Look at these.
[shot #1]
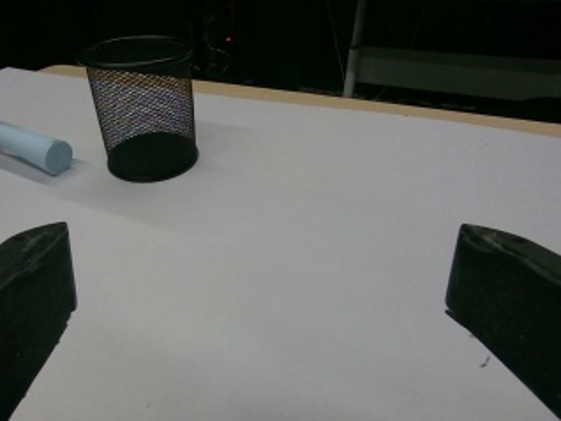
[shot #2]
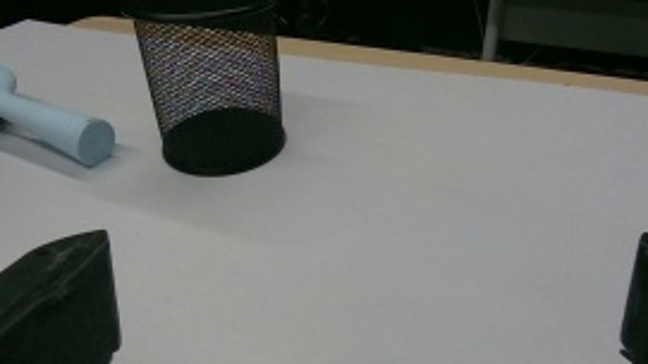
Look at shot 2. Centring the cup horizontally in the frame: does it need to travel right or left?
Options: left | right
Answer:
right
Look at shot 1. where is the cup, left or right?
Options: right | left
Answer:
left
